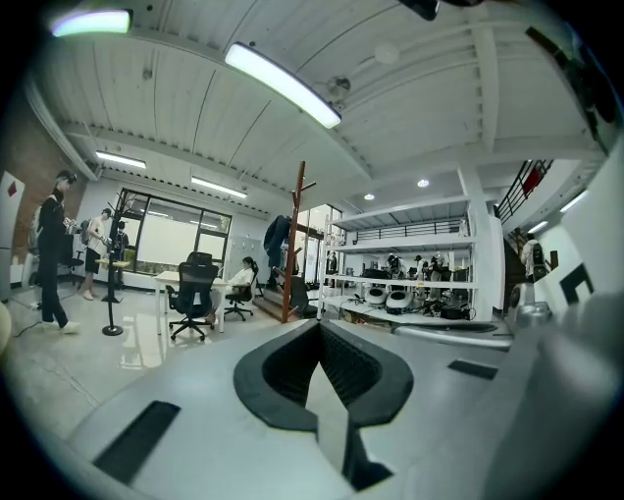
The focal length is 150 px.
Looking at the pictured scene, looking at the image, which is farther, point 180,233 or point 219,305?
point 180,233

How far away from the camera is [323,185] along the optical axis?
9.813 feet

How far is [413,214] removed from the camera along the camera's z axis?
1596 millimetres

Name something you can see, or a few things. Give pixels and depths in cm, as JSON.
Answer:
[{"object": "garment", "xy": [277, 235], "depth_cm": 71.0}, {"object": "stand", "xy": [291, 254], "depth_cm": 73.6}]

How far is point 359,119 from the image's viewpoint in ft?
4.524

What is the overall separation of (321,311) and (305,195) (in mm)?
2727

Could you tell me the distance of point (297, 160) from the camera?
228.2cm

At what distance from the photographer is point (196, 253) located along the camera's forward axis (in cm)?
155.1

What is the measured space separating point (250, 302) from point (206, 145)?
147.53 inches

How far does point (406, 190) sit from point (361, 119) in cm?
189.4

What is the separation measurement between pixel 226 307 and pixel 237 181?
2570mm

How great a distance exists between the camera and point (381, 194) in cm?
299.2

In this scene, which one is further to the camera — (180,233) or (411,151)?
(180,233)

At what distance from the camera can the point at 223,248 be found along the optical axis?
4230 mm

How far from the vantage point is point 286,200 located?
3494 millimetres

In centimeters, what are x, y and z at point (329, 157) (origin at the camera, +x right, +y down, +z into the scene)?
(27.2, -148.9, 214.5)

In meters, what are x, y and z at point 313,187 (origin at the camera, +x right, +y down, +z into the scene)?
(0.030, -1.391, 3.117)
